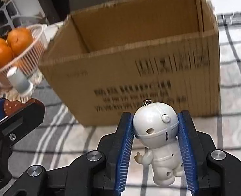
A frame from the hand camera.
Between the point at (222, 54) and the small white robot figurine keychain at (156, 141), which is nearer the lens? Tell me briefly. The small white robot figurine keychain at (156, 141), I think.
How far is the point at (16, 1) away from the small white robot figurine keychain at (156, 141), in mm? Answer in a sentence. I get 2110 mm.
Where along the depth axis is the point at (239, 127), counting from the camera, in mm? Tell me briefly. 252 mm or so.
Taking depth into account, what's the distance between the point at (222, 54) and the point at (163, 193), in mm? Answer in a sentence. The distance is about 284 mm.
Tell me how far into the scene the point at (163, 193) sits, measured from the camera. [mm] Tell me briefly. 239 mm.
